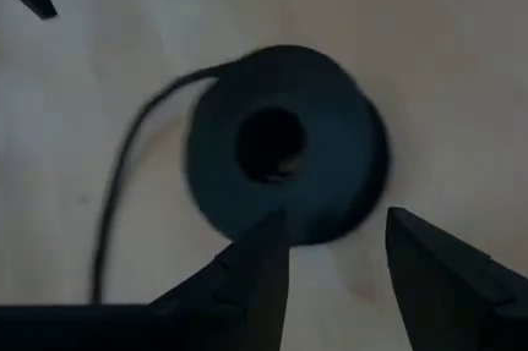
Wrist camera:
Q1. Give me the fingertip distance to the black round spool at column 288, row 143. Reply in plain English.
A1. The gap is 43 mm.

